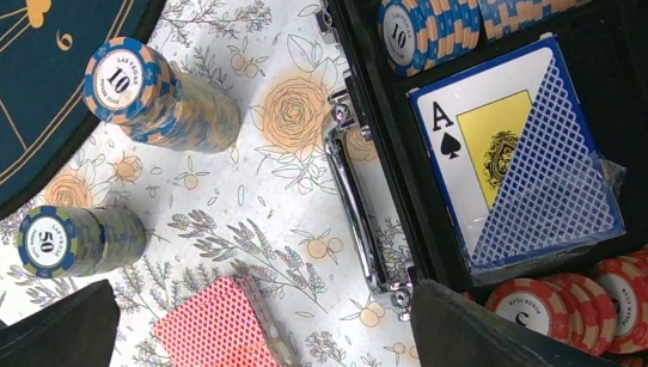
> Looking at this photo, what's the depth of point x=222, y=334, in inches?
11.3 inches.
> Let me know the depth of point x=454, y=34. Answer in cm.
24.0 centimeters.
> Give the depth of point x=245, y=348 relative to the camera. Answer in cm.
28.0 centimeters.
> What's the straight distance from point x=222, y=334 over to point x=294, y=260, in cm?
5.9 centimeters.
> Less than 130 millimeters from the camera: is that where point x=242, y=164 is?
No.
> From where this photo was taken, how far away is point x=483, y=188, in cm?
24.5 centimeters.
